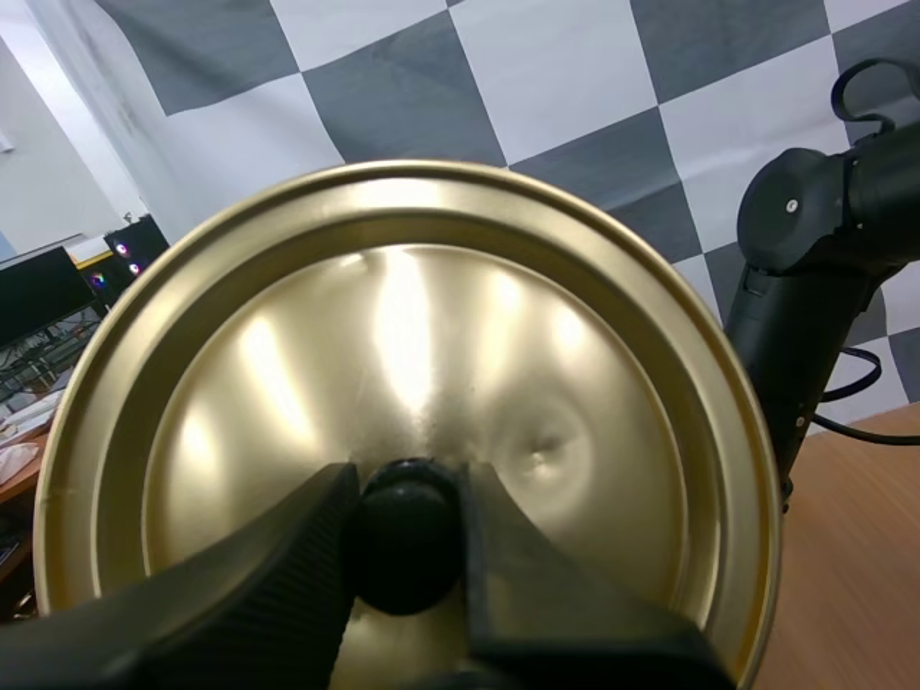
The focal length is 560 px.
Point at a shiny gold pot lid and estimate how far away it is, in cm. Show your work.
Location: (371, 315)
Endpoints: (78, 369), (766, 440)
Apparent span = sqrt((766 - 78)**2 + (440 - 369)**2) = 692 px
True span ~ 17.5 cm
Distance = focal length * true span / apparent span = 560 * 17.5 / 692 = 14.2 cm
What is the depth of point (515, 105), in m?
0.56
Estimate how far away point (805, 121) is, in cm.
53.3
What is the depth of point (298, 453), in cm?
14.4
